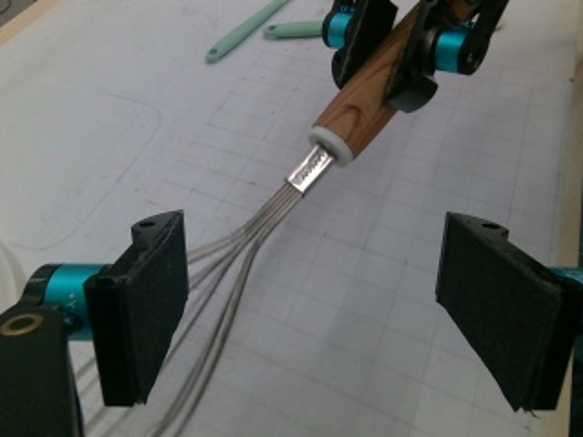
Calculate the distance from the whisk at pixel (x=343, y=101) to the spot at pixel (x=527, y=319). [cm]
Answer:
10.1cm
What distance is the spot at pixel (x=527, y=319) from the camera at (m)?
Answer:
0.078m
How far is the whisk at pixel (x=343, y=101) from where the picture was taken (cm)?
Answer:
15.2cm
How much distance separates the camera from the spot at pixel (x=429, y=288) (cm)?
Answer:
21.6cm
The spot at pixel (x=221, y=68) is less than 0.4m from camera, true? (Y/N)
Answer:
Y
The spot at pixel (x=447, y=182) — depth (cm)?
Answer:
25.5cm
